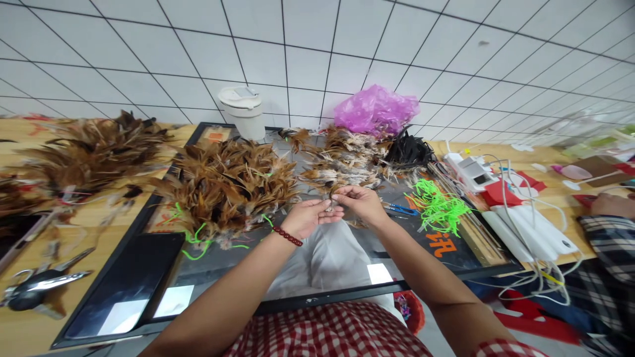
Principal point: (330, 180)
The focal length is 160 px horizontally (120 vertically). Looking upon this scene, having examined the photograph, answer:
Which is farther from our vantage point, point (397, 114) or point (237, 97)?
point (397, 114)

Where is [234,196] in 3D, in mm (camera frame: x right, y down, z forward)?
(-191, 42, 311)

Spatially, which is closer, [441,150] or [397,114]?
[397,114]

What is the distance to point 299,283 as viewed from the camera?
42.8cm

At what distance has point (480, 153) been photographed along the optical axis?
0.723 m

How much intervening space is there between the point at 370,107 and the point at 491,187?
1.672 feet

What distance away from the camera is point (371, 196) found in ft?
1.013

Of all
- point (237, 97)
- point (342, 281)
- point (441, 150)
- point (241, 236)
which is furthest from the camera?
point (441, 150)

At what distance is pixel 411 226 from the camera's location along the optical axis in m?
0.386

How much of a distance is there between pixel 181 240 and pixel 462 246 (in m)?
0.598

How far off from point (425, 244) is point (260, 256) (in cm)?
35.6

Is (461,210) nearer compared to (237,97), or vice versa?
(237,97)

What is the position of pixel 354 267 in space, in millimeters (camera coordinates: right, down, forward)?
(62, 306, 412)

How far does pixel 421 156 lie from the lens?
1.698 feet

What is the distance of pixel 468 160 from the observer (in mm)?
548

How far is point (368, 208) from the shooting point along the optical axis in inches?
11.61

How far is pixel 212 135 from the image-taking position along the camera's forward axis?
0.465 meters

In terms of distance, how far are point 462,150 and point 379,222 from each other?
2.241 feet

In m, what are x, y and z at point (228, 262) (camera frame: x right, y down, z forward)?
(-0.180, 0.194, 0.277)

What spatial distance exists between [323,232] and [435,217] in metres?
0.310

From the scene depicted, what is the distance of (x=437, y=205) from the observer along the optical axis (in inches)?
16.56

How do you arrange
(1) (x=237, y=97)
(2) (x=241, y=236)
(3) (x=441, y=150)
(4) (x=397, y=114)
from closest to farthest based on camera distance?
(2) (x=241, y=236)
(1) (x=237, y=97)
(4) (x=397, y=114)
(3) (x=441, y=150)

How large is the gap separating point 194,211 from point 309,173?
25.3 cm
